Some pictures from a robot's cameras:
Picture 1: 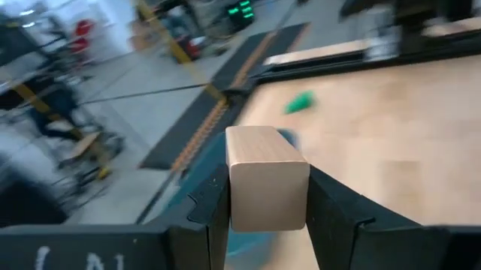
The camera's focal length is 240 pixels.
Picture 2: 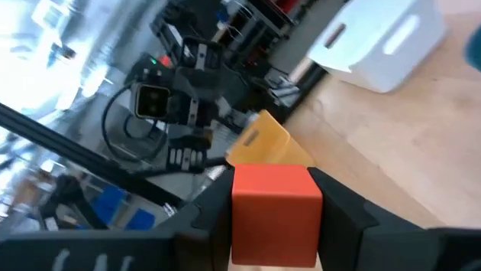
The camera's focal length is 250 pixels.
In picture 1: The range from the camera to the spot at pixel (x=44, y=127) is 2.4 metres.
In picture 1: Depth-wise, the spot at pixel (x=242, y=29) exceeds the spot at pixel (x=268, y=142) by 4.3 metres.
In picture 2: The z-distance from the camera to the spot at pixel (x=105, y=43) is 3.5 metres.
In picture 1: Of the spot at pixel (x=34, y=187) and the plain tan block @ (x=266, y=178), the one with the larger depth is the spot at pixel (x=34, y=187).
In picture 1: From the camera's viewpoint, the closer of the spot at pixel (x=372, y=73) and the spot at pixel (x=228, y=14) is the spot at pixel (x=372, y=73).
